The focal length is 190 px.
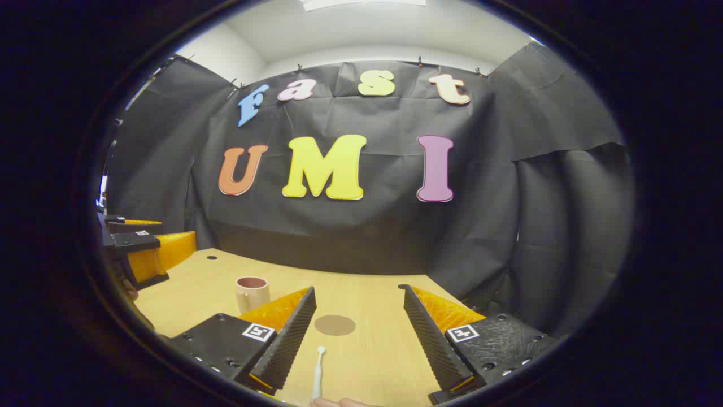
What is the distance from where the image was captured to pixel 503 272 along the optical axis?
62.3 cm

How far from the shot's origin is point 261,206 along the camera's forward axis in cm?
76.9

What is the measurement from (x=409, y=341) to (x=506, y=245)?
0.663 meters

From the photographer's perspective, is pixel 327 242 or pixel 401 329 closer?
pixel 401 329

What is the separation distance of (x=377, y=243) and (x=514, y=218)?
0.643 m

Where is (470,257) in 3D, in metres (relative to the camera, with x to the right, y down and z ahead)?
(0.465, 0.242, 0.672)

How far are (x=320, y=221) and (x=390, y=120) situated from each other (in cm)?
61.1

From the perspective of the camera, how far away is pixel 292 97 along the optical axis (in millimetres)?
838

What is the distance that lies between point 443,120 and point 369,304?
0.897 meters

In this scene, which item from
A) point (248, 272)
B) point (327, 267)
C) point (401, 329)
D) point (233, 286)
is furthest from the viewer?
point (327, 267)

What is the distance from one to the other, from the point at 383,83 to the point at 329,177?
0.690m

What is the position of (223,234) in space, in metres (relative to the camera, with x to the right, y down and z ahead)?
(-0.772, 0.163, 0.770)

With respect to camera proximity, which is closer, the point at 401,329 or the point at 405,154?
the point at 401,329

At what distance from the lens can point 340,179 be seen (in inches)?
29.32

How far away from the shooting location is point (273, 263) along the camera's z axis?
2.497 ft

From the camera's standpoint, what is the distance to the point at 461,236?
689 millimetres

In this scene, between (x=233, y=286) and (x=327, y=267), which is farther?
(x=327, y=267)

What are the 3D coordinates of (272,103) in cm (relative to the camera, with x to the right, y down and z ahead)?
(-56.8, -73.5, 84.3)

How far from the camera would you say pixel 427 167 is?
2.241ft

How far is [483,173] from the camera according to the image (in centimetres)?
66.3

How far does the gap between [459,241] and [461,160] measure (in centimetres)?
39.1

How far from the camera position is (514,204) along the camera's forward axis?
2.015 feet

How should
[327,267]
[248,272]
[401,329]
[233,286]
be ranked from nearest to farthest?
[401,329]
[233,286]
[248,272]
[327,267]
